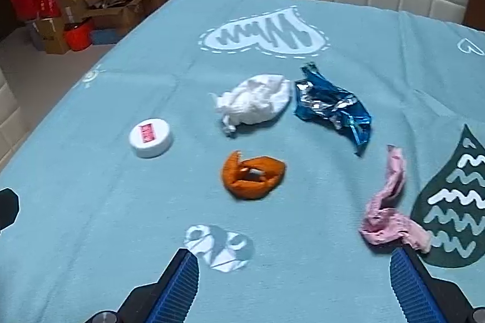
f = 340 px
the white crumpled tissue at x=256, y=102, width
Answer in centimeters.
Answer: About 4.2 centimeters
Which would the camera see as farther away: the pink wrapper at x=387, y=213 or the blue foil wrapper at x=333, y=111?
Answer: The blue foil wrapper
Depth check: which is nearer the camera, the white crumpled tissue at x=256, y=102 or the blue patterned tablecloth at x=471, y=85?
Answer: The white crumpled tissue
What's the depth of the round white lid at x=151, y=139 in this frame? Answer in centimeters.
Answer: About 27.9 centimeters
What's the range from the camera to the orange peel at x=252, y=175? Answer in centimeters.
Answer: About 25.8 centimeters
